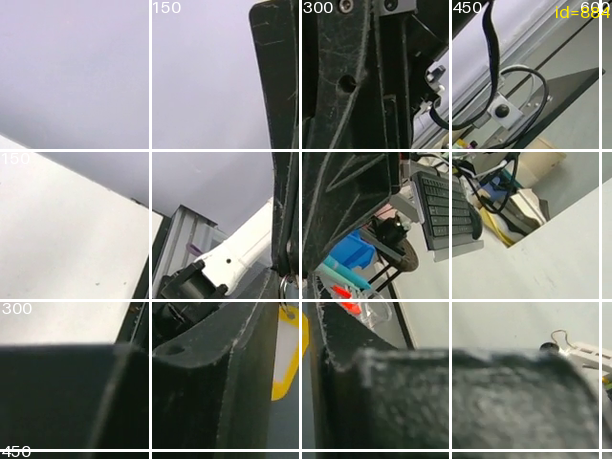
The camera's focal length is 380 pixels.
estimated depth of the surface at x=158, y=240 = 0.72m
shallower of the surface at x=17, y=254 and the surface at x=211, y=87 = The surface at x=17, y=254
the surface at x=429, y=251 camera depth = 0.66m
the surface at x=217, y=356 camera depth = 0.07m
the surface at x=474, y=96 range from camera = 0.66m
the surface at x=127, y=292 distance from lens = 0.60m
